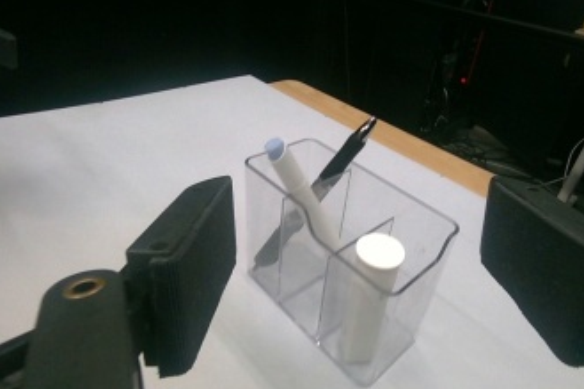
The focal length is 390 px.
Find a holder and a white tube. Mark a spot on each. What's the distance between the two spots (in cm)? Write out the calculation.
Holder: pixel (307, 272), depth ≈ 23.3 cm
White tube: pixel (378, 247), depth ≈ 21.7 cm
Difference across the image ≈ 4.4 cm
Depth difference = 23.3 − 21.7 = 1.6 cm
Straight-line distance = √(difference across the image² + depth difference²) = √(4.4² + 1.6²) = 4.7 cm
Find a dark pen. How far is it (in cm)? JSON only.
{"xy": [267, 256], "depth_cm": 26.6}
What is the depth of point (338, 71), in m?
1.60
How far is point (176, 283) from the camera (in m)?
0.06
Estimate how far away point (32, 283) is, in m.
0.27
